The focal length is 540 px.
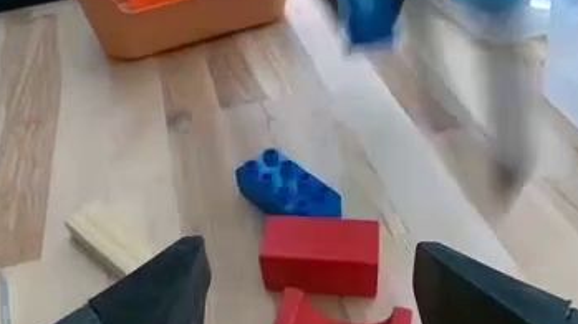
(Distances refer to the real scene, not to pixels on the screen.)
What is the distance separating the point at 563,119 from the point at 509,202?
96mm

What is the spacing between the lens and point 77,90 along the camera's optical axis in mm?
473

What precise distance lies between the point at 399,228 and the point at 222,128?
0.16 m

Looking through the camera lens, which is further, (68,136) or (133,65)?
(133,65)

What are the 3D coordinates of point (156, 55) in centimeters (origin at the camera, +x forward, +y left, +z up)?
(50.3, 12.4, 9.9)

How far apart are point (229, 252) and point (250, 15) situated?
267 millimetres

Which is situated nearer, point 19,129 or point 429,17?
point 19,129

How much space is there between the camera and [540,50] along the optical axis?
1.480ft

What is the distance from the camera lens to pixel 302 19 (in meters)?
0.53

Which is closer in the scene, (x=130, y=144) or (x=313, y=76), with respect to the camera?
(x=130, y=144)

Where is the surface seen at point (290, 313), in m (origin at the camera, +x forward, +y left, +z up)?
(0.248, -0.001, -0.069)

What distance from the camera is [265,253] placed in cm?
27.6

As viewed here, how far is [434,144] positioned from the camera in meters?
0.37

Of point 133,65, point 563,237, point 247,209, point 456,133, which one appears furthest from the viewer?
point 133,65

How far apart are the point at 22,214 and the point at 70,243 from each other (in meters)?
0.05

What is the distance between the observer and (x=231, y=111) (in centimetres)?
42.5

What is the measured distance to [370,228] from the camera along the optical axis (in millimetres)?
283

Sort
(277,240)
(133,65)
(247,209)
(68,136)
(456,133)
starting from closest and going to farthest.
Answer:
1. (277,240)
2. (247,209)
3. (456,133)
4. (68,136)
5. (133,65)

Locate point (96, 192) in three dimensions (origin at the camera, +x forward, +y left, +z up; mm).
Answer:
(367, 132, -21)

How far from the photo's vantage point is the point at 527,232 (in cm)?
31.0

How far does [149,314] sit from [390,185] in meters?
0.29

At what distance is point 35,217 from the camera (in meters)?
0.35

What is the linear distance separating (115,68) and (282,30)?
16.0 cm
